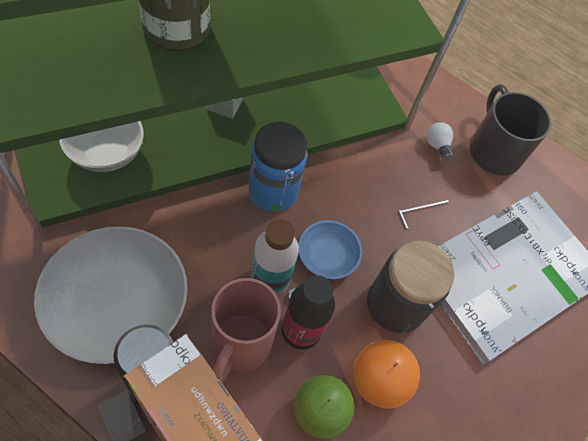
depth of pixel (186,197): 760 mm.
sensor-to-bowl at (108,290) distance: 686 mm.
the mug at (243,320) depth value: 687 mm.
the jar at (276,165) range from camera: 670 mm.
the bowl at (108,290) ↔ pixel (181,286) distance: 87 mm.
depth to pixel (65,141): 728 mm.
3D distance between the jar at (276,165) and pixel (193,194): 147 mm.
